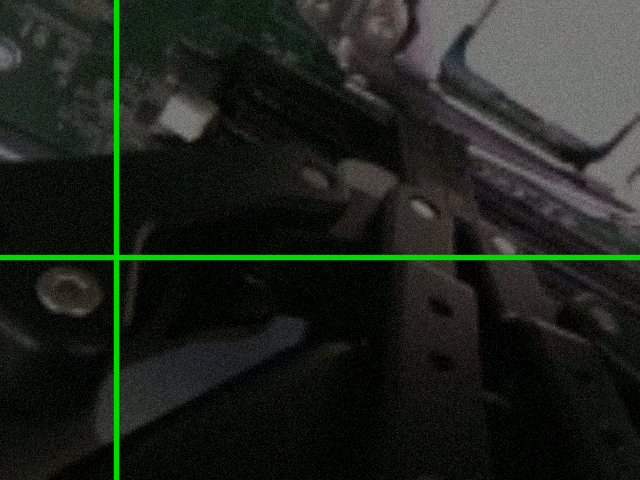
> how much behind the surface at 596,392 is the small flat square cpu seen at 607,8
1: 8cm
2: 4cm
2
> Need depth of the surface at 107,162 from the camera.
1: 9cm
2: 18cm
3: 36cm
1
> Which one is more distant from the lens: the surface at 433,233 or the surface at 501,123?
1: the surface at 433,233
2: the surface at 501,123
2
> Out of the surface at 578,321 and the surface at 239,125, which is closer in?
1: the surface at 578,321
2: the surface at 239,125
1
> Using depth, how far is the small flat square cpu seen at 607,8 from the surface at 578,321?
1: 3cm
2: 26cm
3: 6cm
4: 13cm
3
